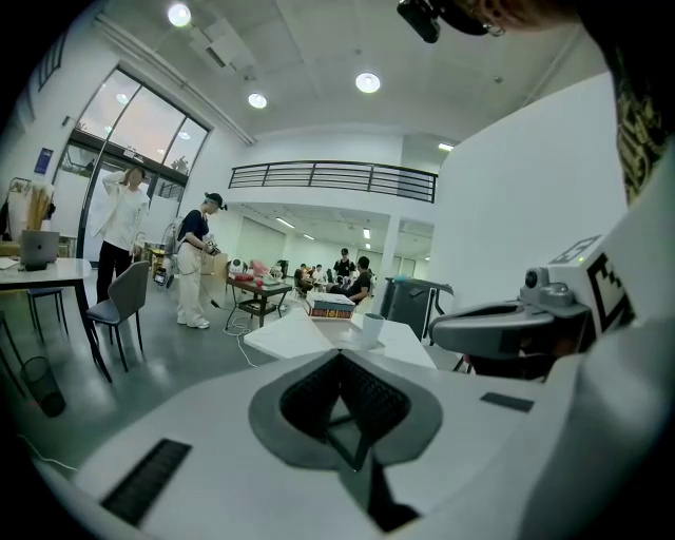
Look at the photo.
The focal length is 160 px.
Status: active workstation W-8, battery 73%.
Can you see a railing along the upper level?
Yes, a dark railing runs along the upper level.
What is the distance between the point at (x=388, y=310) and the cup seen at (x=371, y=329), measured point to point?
6.6 feet
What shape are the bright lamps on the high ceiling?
Round.
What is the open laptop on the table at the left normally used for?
It is normally used for computer work such as typing, browsing and running programs.
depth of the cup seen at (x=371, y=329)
1.9 feet
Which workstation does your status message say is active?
The active workstation is W-8.
